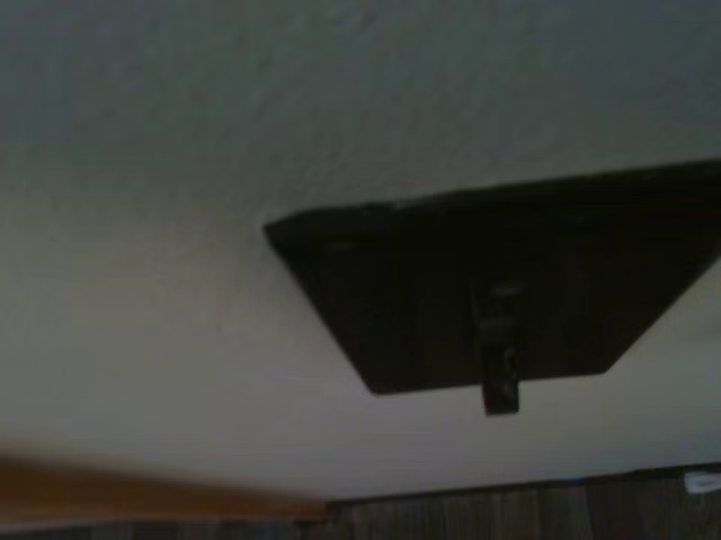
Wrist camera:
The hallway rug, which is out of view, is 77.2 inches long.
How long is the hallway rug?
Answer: The hallway rug is 77.2 inches long.
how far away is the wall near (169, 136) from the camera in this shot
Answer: Its depth is about 86 millimeters.
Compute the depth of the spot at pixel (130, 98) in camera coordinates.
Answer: Somewhere near 79 millimeters.
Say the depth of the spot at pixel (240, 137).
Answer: 87 millimeters from the camera.
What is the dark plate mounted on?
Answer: A pale wall
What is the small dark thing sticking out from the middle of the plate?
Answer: A switch lever
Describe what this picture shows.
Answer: A dim, blurry close-up looks down a pale wall with a dark switch plate on it, with a strip of dark floor and some orange-brown trim at the bottom.
